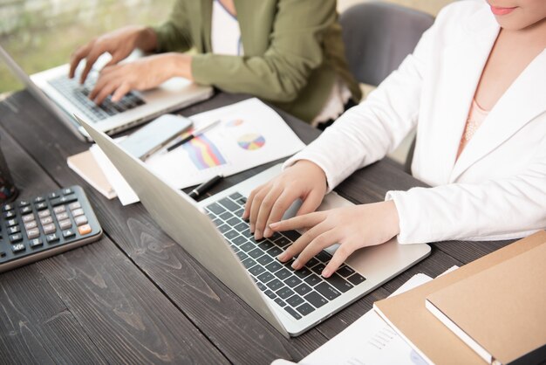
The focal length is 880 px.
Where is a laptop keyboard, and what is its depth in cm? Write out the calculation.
Pixel: (276, 272)
Opposite edges: (206, 207), (331, 299)
Span in the image = √((331 - 206)² + (299 - 207)²) = 155 px
Actual span ≈ 18.7 cm
Distance = focal length × actual span / span in the image = 880 × 18.7 / 155 = 106.2 cm
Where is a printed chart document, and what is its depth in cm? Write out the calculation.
Pixel: (216, 148)
Opposite edges: (110, 182), (286, 126)
Span in the image = √((286 - 110)² + (182 - 126)²) = 185 px
Actual span ≈ 27.3 cm
Distance = focal length × actual span / span in the image = 880 × 27.3 / 185 = 129.9 cm
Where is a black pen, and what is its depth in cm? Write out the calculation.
Pixel: (193, 134)
Opposite edges: (167, 151), (219, 120)
Span in the image = √((219 - 167)² + (151 - 120)²) = 61 px
Actual span ≈ 9.3 cm
Distance = focal length × actual span / span in the image = 880 × 9.3 / 61 = 134.2 cm
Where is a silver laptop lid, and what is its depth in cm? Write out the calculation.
Pixel: (187, 225)
Opposite edges: (75, 115), (288, 337)
Span in the image = √((288 - 75)² + (337 - 115)²) = 308 px
Actual span ≈ 34.8 cm
Distance = focal length × actual span / span in the image = 880 × 34.8 / 308 = 99.4 cm
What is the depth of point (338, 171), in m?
1.20
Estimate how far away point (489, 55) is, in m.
1.24
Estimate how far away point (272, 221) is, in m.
1.13
